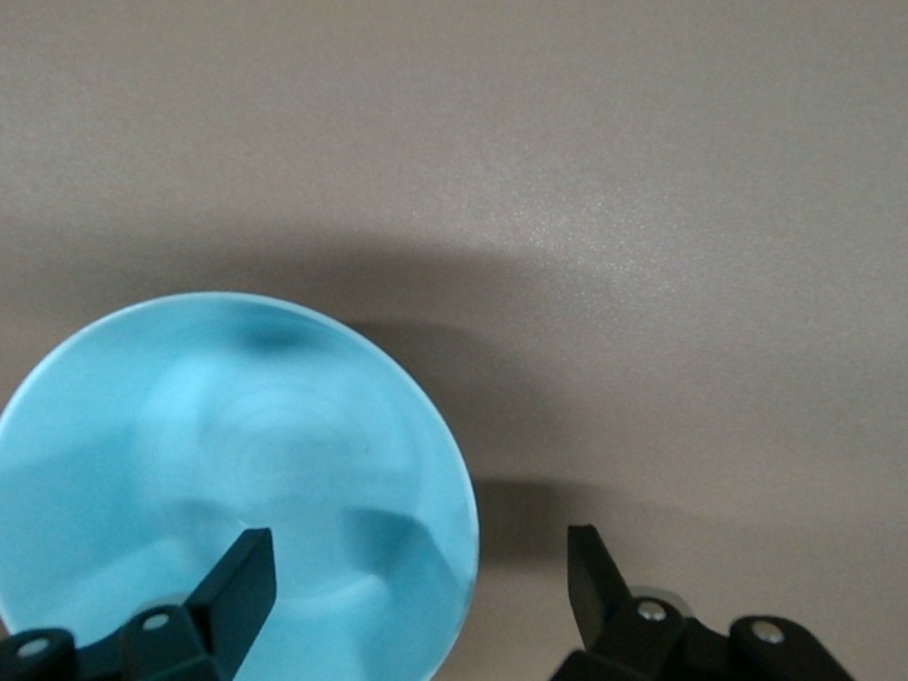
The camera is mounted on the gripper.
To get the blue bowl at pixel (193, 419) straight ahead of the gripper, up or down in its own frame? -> Up.
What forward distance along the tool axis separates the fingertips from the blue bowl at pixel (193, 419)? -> 1.3 centimeters.
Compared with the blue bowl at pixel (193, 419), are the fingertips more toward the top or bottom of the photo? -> Bottom.
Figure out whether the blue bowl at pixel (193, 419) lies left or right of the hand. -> Left.
